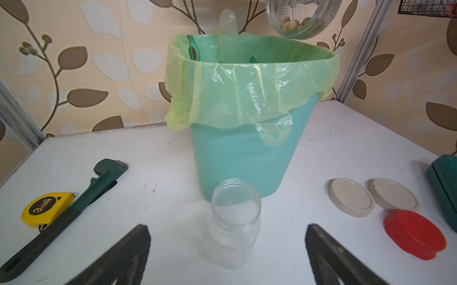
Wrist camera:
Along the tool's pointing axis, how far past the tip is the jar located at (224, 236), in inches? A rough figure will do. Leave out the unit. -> 2
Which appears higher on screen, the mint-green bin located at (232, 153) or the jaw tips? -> The mint-green bin located at (232, 153).
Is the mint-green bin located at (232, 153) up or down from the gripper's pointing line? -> down
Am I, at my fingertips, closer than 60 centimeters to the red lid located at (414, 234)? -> Yep.
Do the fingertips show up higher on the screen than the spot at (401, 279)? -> Yep.
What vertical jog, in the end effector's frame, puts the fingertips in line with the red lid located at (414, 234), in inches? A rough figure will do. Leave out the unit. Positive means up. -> -6
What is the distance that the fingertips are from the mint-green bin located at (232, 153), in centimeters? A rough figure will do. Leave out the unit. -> 14
